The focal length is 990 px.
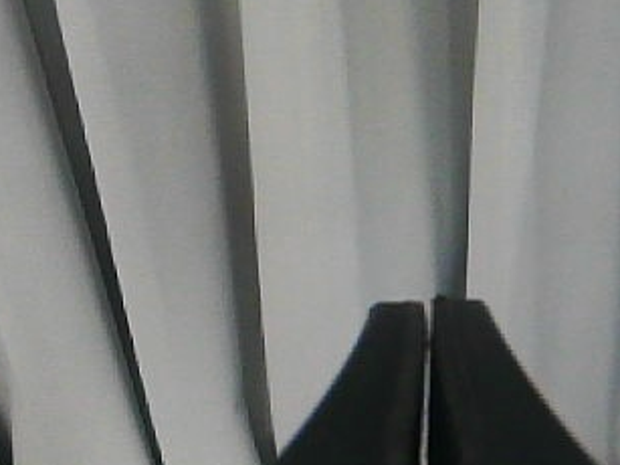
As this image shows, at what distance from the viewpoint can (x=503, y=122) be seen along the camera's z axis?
49.3cm

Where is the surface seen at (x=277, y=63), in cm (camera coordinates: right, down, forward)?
(-1.7, -8.7, 51.1)

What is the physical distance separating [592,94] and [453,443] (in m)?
0.44

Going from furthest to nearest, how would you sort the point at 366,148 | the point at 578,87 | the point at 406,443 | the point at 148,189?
the point at 148,189 → the point at 366,148 → the point at 578,87 → the point at 406,443

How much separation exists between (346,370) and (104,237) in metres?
0.57

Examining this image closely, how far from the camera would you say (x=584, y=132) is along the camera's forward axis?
0.51m

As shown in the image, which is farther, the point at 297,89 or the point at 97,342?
the point at 97,342

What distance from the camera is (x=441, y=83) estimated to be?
529 millimetres

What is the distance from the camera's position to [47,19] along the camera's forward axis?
0.58 m

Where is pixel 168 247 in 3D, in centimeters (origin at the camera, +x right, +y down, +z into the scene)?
(-8.1, 0.8, 59.6)

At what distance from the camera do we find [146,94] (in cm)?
54.3

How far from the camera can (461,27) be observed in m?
0.51

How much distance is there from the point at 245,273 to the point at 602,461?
10.64 inches

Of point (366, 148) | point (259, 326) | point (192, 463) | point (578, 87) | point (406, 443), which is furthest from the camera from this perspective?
point (192, 463)

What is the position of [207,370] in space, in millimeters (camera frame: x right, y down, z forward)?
(-64, 86, 655)

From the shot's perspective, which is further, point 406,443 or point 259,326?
point 259,326

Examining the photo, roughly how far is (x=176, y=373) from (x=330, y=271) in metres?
0.14

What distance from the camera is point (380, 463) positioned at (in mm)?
80

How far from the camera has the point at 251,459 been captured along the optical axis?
711 mm

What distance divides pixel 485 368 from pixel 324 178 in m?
0.45

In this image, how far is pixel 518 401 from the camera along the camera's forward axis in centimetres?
8.9

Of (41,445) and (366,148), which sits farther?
(41,445)

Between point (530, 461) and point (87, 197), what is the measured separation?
0.58 metres
